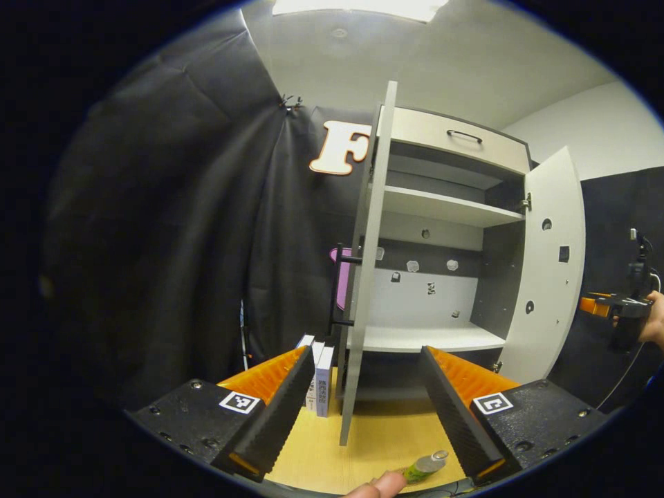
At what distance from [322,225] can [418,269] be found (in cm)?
41.6

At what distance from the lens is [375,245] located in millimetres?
249

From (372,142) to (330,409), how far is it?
90.3cm

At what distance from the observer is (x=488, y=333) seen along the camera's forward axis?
1.732 ft

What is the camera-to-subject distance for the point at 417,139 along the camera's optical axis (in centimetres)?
48.9

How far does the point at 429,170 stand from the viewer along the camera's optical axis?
0.663 meters

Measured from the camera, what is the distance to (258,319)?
844mm

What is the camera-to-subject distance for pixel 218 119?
46.9 cm

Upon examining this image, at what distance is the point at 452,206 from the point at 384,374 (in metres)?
0.628

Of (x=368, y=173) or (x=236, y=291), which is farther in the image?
(x=236, y=291)

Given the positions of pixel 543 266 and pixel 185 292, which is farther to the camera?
pixel 185 292

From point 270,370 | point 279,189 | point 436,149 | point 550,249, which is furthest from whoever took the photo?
point 279,189

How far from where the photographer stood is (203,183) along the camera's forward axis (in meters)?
0.526

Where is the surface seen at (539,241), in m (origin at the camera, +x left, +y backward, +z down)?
(-0.527, -0.382, -0.027)

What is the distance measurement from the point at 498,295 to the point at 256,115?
1121mm

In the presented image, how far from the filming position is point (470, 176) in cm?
61.8

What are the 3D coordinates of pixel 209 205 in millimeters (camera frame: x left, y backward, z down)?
(369, -577, -146)

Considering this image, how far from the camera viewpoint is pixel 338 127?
33.31 inches

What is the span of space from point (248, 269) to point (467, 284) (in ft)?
2.774

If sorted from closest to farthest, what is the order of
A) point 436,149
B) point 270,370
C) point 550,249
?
point 270,370
point 550,249
point 436,149

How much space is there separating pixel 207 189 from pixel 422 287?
784 mm

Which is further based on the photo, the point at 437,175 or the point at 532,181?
the point at 437,175

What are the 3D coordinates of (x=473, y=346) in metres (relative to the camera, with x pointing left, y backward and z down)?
(-0.368, -0.450, 0.302)
